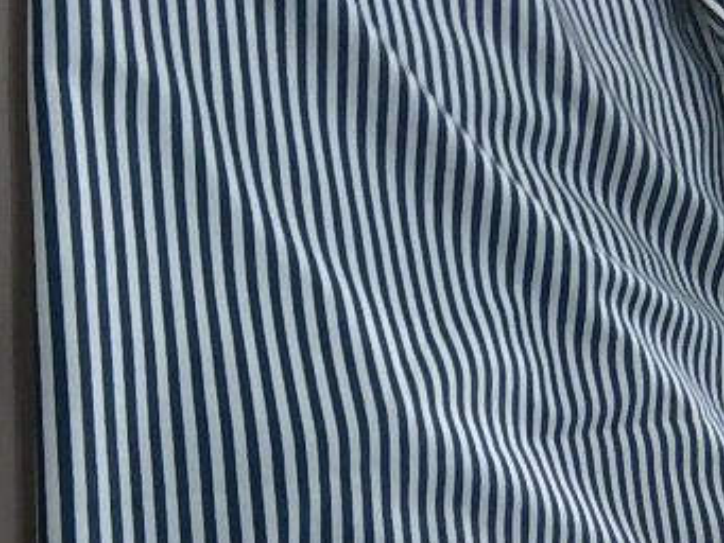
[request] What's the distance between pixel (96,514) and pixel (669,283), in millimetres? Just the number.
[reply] 251
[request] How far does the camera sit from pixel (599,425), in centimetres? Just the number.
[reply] 34.9
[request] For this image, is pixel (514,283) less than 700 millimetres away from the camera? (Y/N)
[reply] Y.
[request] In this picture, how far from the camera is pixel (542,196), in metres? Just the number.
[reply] 0.349
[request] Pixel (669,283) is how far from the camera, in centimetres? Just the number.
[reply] 39.3
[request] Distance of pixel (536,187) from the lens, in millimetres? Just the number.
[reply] 347
